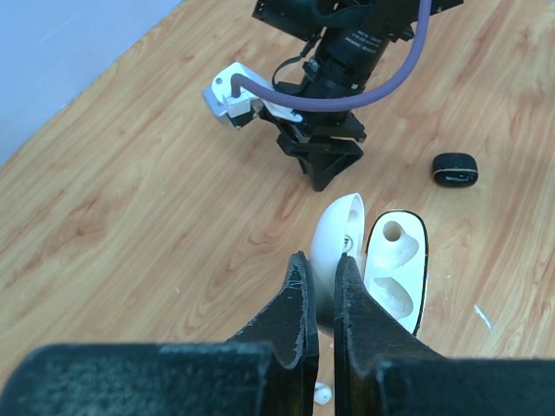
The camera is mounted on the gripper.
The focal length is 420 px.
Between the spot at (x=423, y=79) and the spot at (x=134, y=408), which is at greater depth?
The spot at (x=423, y=79).

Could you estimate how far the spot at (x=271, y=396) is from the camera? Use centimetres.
3.5 cm.

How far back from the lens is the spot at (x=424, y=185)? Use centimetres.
49.8 cm.

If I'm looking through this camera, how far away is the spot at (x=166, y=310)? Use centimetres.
46.1 cm.

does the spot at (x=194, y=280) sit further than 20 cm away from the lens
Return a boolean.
True

